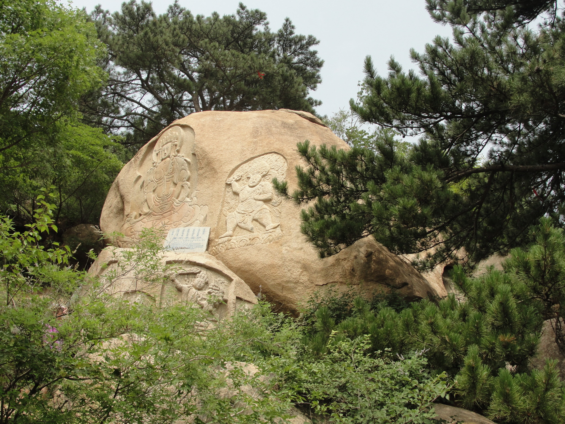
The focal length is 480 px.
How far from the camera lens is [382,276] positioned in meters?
6.34

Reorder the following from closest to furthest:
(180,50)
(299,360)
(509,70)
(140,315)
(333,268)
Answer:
(140,315) < (299,360) < (509,70) < (333,268) < (180,50)

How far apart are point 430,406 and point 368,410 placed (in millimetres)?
729

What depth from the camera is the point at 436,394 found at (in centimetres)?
318

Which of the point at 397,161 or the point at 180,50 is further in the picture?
the point at 180,50

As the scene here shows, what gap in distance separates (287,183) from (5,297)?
3517mm

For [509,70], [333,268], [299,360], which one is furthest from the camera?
[333,268]

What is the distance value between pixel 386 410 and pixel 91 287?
2.20 metres

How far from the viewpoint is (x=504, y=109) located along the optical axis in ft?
16.4

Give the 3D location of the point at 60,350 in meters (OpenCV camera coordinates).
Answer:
(-1.34, 0.84, 2.91)

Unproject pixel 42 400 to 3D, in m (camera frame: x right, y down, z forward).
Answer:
(-1.36, 1.07, 2.71)

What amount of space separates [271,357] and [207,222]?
159 inches

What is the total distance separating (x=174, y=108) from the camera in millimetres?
15086

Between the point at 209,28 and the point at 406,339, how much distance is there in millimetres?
13188

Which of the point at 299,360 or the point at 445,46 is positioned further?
the point at 445,46

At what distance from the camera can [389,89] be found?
5215 mm

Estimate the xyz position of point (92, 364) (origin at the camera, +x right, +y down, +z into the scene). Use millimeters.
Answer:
(-1250, 1001, 3166)

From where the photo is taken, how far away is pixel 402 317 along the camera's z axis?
12.6ft

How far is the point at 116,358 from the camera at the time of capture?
282 centimetres

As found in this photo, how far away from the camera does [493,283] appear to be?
3549mm

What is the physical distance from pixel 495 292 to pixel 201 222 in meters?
4.79

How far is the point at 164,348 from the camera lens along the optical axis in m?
2.98

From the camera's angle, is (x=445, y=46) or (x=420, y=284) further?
(x=420, y=284)
